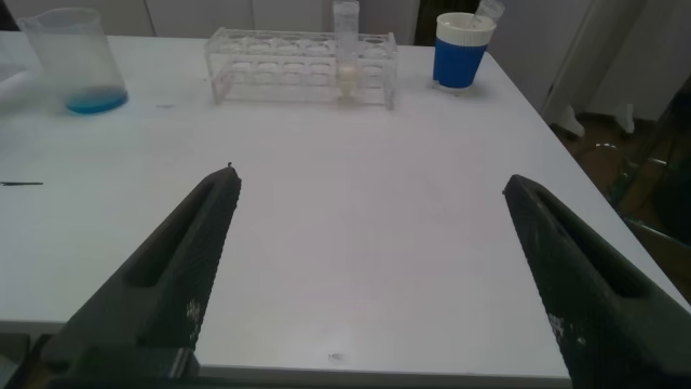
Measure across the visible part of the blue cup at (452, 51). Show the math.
True size ≈ 6.4 cm
Edge pixels: (435, 50), (483, 54)
Size in pixels = sqrt((483 - 435)^2 + (54 - 50)^2) = 48 px
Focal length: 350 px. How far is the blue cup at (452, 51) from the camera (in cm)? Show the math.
Depth = focal length * true size / size in pixels = 350 * 6.4 / 48 = 46.7 cm
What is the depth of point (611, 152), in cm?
156.6
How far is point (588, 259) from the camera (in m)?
0.086
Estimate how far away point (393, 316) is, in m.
0.242
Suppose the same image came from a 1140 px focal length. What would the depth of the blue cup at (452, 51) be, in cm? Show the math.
Depth = focal length * true size / size in pixels = 1140 * 6.4 / 48 = 152.0 cm
